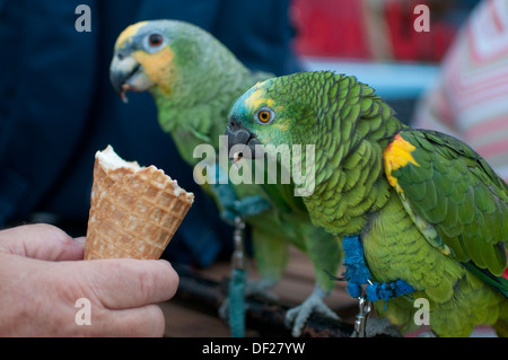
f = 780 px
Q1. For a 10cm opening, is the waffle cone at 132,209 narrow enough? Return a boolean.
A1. true

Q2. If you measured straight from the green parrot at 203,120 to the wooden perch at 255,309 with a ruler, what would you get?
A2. about 12.4cm

